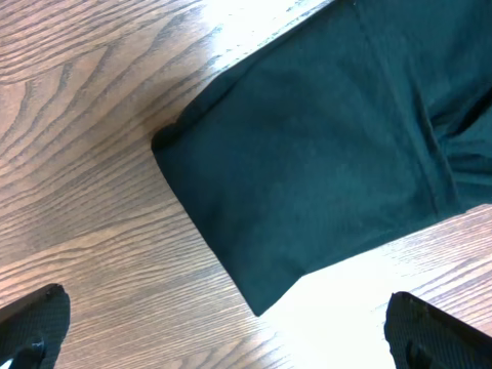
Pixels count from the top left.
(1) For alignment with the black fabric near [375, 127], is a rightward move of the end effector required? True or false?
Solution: true
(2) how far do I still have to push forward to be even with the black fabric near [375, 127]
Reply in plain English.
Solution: 17.8 cm ahead.
